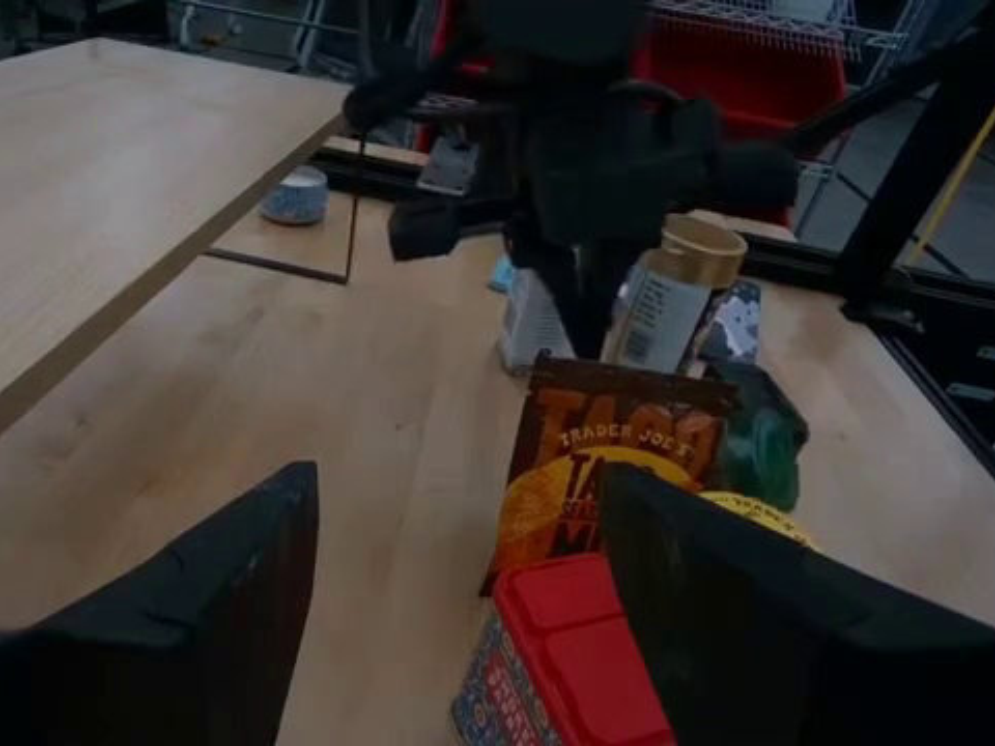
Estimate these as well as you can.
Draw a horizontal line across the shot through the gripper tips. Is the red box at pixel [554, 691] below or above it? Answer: The red box at pixel [554, 691] appears below the gripper tips in the shot.
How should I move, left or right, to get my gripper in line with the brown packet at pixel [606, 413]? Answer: right
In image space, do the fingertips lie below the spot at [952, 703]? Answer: No.
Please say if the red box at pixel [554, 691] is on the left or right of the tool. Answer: Confirmed: right.
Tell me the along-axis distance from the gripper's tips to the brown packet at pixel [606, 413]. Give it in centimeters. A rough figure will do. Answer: 14 cm more.
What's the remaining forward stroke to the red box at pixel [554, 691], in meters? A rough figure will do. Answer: 0.05 m.
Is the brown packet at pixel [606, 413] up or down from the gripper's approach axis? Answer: It's down in the gripper's frame.
